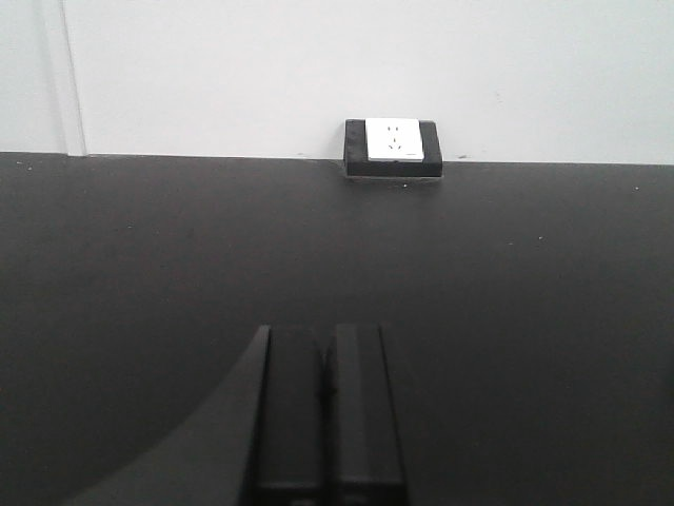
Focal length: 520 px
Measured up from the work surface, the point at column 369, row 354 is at 18.7 cm.
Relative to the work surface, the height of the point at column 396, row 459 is 18.9 cm.
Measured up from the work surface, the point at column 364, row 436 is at 18.8 cm.
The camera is 25.3 cm above the work surface.
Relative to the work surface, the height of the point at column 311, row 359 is 18.6 cm.
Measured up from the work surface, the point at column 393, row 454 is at 18.9 cm.
